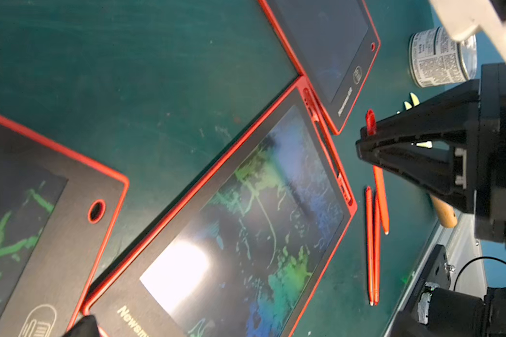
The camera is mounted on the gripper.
Question: From the wrist camera view, how far is the tin can near (437, 59) from the fingertips?
A. 21cm
B. 42cm
Answer: B

